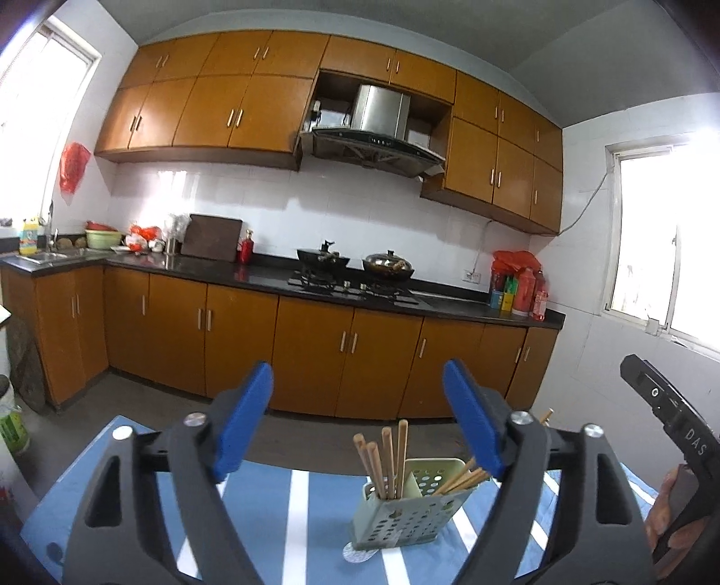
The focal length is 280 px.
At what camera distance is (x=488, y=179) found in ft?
5.06

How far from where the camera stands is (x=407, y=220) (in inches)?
73.64

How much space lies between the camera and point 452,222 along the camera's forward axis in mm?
1926

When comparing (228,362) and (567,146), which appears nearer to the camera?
(228,362)

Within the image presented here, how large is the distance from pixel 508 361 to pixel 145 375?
2.26m

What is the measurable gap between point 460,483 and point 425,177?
6.067 feet

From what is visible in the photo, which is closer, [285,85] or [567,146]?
[285,85]

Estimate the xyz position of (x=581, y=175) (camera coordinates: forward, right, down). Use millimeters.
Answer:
(1451, 1691, -904)

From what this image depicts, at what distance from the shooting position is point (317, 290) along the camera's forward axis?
4.499 feet

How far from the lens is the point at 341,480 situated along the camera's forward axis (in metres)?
0.39

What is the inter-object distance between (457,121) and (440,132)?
0.544 feet

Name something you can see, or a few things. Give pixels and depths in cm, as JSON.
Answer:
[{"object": "striped desk", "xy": [279, 509], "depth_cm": 29.9}]

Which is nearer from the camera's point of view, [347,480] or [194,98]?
[347,480]

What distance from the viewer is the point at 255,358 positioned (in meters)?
1.31

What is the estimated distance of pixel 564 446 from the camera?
0.06m

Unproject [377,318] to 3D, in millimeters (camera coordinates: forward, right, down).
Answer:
(1372, 89, 122)

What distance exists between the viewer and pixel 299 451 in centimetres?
117.4

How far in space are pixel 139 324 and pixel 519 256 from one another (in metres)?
2.62
